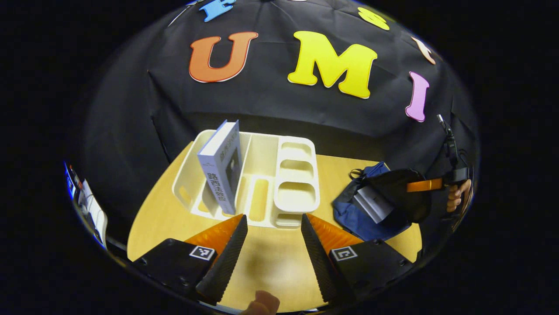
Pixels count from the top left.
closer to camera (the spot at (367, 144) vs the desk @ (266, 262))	desk @ (266, 262)
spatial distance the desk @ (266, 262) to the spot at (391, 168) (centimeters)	81.1
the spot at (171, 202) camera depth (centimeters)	33.8
